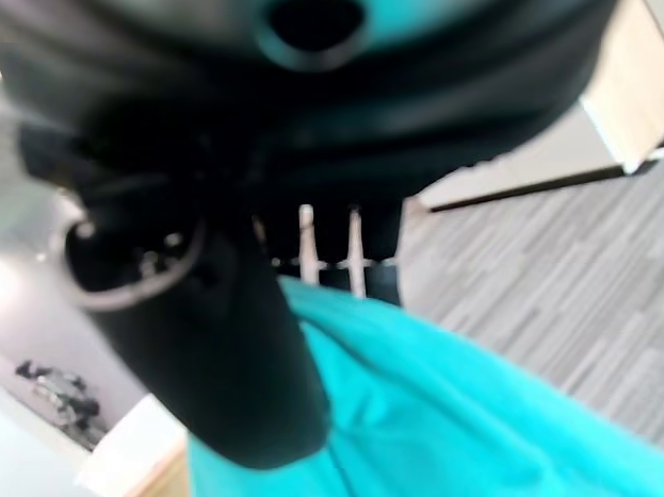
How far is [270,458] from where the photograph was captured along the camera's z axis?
0.084 m

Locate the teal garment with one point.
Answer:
(467,418)

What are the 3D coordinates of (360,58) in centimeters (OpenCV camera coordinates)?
(0.5, -3.3, 5.7)

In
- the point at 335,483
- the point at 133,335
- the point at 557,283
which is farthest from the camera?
the point at 557,283

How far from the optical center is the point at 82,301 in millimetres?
65

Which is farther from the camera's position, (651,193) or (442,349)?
(651,193)

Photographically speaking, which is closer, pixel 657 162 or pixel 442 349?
pixel 442 349

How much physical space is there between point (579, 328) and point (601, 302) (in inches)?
3.98

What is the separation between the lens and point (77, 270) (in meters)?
0.070

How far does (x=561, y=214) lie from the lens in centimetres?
139.7

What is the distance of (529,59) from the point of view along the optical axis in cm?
5.7

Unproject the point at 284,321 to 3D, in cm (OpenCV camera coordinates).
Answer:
(-1.2, 1.8, 7.7)

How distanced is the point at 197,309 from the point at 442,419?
8.8 centimetres

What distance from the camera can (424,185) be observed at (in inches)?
3.02

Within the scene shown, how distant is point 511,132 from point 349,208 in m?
0.063

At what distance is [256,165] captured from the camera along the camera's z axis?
0.064m

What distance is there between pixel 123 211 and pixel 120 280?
0.049ft

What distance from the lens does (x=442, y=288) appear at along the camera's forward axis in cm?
160.6
